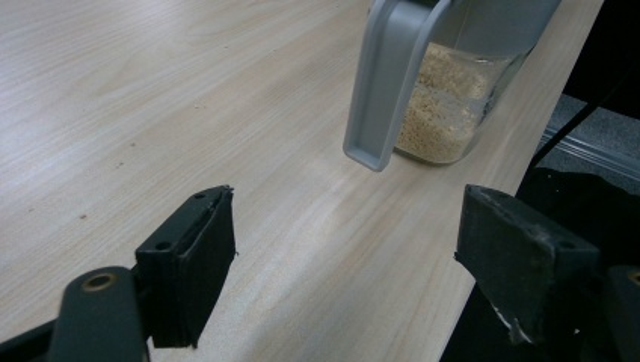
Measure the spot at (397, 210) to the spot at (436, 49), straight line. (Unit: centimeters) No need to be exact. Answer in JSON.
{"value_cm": 8}

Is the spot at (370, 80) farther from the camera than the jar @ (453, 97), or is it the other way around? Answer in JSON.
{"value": "jar @ (453, 97)"}

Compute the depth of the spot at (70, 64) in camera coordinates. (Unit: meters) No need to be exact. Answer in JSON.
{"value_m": 0.23}

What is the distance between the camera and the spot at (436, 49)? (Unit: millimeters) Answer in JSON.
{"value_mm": 136}

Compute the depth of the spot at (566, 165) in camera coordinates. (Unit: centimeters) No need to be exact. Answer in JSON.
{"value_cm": 104}

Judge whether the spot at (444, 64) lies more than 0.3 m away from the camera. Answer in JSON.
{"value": false}

